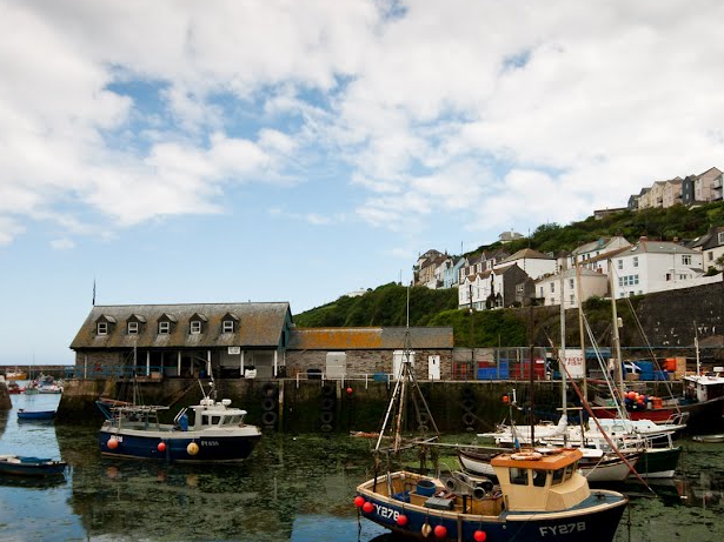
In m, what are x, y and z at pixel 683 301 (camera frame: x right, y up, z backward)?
(33.01, -3.31, -61.83)

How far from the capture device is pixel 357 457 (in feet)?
101

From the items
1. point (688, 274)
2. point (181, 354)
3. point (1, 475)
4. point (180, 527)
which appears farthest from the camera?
point (688, 274)

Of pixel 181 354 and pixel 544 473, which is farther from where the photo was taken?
pixel 181 354

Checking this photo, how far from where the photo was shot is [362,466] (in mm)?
28571

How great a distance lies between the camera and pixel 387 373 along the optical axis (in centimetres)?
4541

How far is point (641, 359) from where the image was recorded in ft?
182

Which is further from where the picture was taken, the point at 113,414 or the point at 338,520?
the point at 113,414

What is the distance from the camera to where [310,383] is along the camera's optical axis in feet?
139

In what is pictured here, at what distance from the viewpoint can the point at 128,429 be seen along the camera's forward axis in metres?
32.1

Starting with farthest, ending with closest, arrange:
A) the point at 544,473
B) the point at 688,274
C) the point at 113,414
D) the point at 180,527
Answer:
the point at 688,274 → the point at 113,414 → the point at 180,527 → the point at 544,473

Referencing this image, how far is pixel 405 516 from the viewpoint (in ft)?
53.7

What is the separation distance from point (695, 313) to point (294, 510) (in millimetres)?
52788

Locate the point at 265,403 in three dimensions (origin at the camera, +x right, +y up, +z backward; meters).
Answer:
(-6.79, -9.46, -41.96)

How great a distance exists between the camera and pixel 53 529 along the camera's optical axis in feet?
63.5

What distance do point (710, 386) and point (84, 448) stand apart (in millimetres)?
37821

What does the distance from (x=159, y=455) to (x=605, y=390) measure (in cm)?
2795

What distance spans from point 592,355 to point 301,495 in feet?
124

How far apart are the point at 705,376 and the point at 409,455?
2165cm

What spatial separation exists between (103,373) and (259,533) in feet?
109

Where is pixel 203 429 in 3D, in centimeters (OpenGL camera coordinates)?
(-810, -816, -3029)

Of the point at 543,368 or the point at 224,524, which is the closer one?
the point at 224,524

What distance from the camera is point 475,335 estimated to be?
78.5 meters
